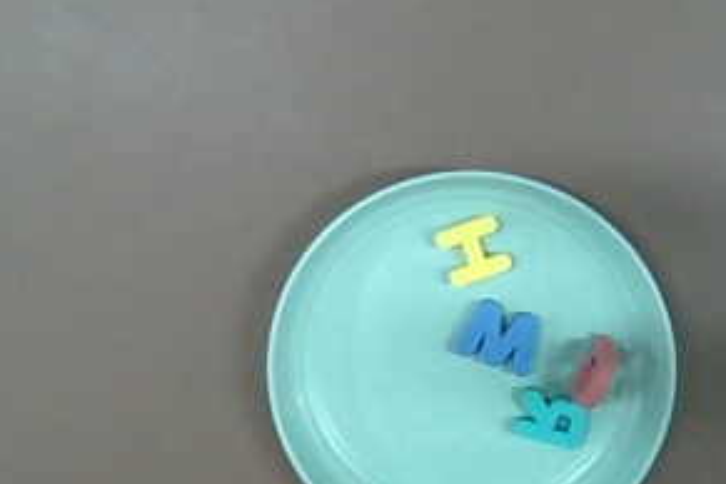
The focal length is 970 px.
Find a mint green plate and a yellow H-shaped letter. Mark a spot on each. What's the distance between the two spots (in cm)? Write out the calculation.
Mint green plate: pixel (392, 422), depth: about 50.4 cm
Yellow H-shaped letter: pixel (465, 235), depth: about 49.0 cm
Gap across the image: about 10.5 cm
Depth gap = 50.4 - 49.0 = 1.4 cm
Total distance = sqrt(gap across the image^2 + depth gap^2) = sqrt(10.5^2 + 1.4^2) = 10.6 cm
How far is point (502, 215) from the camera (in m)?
0.49
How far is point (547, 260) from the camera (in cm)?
49.1
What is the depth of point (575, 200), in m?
0.47
